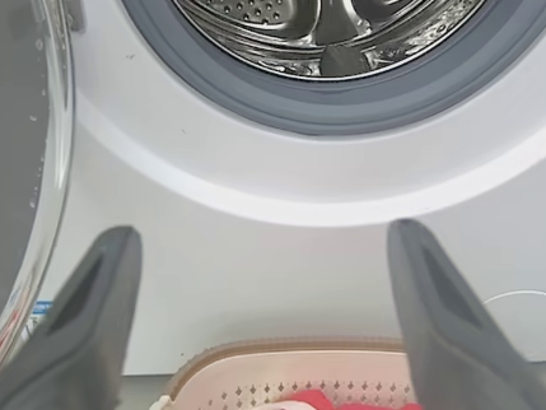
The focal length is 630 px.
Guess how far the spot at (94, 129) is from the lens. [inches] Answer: 19.3 in
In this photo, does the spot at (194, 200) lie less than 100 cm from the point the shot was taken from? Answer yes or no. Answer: yes
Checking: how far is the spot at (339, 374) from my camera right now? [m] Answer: 0.562 m
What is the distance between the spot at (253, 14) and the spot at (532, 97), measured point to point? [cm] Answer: 44.3 cm
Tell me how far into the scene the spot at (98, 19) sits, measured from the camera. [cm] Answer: 45.3 cm
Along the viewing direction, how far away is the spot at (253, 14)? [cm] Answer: 82.9 cm
